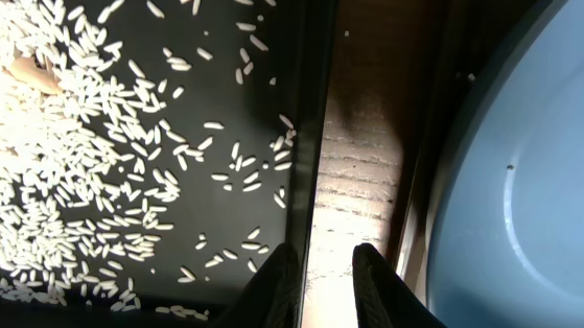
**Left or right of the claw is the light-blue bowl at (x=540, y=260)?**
right

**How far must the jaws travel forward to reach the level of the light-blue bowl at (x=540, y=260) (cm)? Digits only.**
3.0

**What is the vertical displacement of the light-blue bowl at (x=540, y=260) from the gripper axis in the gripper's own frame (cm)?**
3.1 down

